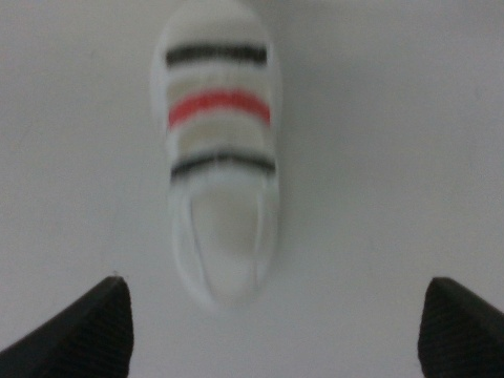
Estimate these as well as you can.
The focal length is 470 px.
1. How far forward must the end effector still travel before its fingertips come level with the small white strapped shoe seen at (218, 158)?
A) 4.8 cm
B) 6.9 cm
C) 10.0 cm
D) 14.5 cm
B
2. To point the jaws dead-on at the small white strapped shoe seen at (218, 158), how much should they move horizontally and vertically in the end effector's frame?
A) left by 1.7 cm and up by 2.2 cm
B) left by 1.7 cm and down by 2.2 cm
A
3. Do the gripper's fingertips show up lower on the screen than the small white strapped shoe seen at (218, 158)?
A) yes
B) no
A
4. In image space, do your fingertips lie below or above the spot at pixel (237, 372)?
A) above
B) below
A
